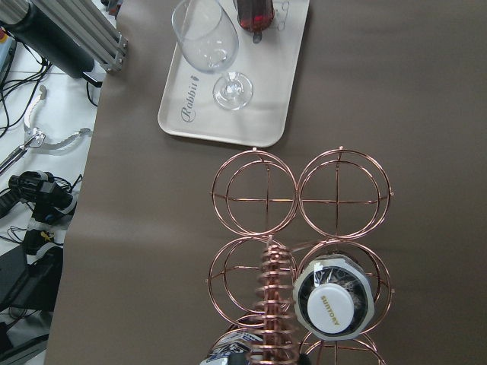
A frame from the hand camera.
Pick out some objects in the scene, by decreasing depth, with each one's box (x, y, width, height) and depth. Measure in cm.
white tray: [158, 0, 151, 148], 59.1 cm
copper wire rack: [207, 147, 186, 218], 53.1 cm

